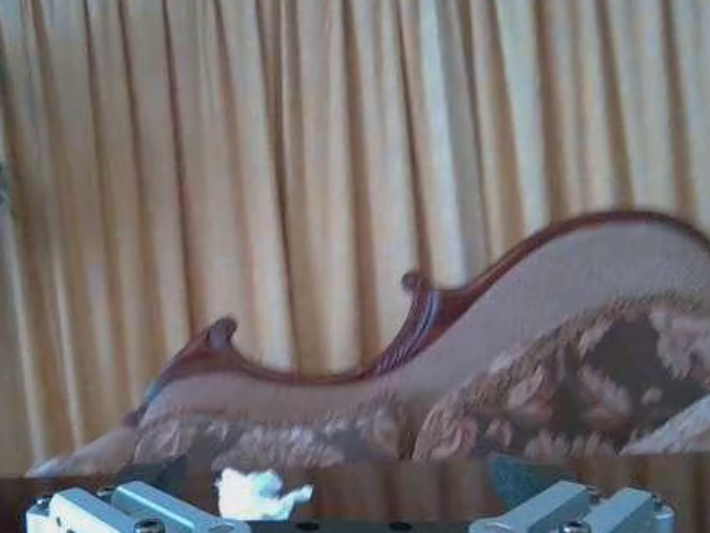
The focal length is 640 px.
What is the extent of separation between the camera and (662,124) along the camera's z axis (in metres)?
2.22

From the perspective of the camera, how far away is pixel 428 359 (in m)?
1.75

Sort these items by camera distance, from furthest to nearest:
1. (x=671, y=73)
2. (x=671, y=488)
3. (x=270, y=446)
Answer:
(x=671, y=73) → (x=270, y=446) → (x=671, y=488)

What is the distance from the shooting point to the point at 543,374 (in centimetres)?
145.7

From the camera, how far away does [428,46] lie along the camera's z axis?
7.491 feet

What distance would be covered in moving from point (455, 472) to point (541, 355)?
1.00m

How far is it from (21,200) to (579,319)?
2.15m

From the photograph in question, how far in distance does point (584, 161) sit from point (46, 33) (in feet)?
6.84

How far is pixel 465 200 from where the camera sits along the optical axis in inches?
88.85

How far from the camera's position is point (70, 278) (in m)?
2.47

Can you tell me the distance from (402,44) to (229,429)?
147.5 cm

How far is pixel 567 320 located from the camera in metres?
1.49

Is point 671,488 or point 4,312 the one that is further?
point 4,312

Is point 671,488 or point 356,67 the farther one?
point 356,67

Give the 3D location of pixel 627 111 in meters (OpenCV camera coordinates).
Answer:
(0.911, -0.516, 2.244)

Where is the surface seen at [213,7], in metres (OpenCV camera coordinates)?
(-0.528, -0.961, 2.408)

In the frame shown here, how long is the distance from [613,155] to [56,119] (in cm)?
207.4

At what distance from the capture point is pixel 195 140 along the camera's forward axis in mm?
2417

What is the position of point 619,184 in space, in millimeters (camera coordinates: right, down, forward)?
(894, -273, 2247)

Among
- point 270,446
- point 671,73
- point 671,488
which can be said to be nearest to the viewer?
point 671,488

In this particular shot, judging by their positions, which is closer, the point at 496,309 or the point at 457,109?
the point at 496,309

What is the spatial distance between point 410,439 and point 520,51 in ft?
4.67

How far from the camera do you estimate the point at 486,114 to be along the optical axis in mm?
2296
